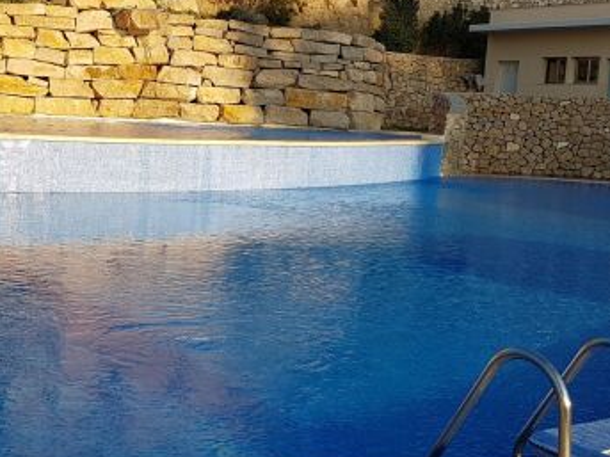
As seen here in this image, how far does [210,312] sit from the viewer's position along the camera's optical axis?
7468 millimetres

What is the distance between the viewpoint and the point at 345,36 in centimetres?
2333

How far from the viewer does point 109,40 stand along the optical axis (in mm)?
20491

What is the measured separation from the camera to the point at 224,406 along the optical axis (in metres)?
5.46

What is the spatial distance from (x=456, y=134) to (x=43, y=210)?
35.9 ft

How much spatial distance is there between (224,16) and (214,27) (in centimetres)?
190

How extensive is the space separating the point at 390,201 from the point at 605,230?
3336mm

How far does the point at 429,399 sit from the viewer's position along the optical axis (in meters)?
5.85

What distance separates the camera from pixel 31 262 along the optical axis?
8.81 m

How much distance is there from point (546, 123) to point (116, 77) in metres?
9.01

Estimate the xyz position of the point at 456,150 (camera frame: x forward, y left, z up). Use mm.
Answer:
(20739, -3121, 1625)

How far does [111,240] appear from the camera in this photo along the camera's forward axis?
10118 millimetres

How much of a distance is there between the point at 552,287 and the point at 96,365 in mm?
4810

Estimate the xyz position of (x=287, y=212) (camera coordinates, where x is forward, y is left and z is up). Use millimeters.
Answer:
(13284, 244, 216)

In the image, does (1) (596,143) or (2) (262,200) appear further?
(1) (596,143)

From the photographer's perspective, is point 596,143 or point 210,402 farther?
point 596,143

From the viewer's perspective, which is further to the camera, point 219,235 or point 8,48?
point 8,48

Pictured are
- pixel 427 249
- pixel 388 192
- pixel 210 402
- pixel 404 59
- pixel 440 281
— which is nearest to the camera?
pixel 210 402

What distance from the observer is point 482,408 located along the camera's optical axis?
576 centimetres

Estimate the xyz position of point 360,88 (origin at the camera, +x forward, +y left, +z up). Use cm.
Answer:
(2341, -129, 332)

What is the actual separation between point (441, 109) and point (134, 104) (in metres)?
6.55

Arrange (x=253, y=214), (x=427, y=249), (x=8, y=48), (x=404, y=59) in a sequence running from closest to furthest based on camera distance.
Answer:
1. (x=427, y=249)
2. (x=253, y=214)
3. (x=8, y=48)
4. (x=404, y=59)

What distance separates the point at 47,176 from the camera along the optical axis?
13.4 metres
